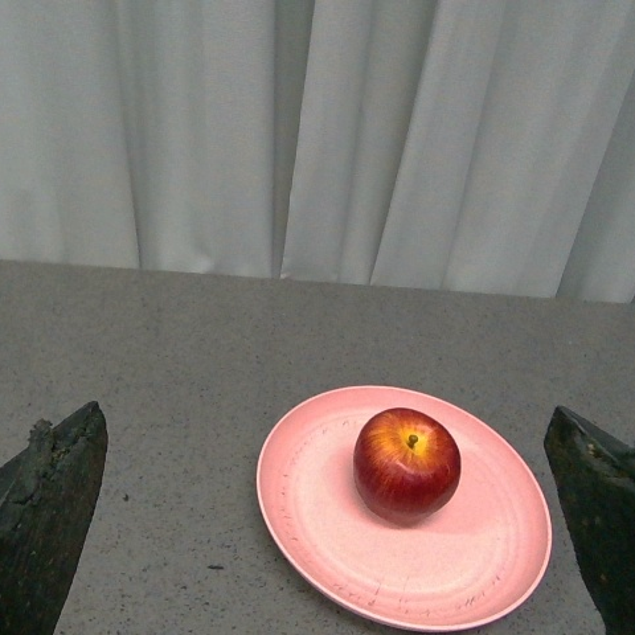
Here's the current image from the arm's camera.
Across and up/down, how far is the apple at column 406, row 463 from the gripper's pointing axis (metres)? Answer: You'd move 0.085 m right and 0.206 m down.
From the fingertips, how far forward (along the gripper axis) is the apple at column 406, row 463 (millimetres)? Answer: Approx. 197 mm.
